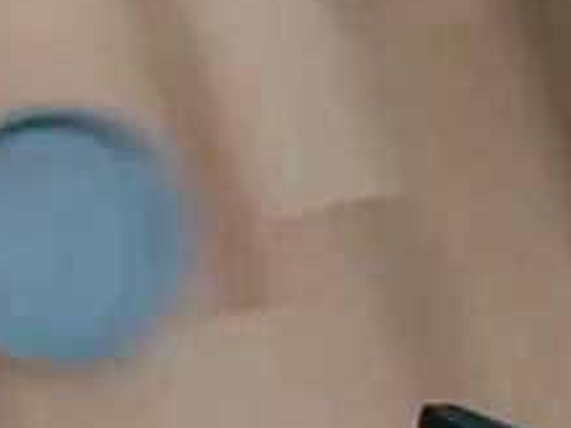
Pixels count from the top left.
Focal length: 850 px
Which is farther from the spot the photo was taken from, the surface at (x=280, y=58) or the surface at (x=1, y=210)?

the surface at (x=280, y=58)

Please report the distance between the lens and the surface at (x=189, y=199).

26.7 cm

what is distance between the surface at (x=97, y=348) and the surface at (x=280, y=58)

11.1 cm

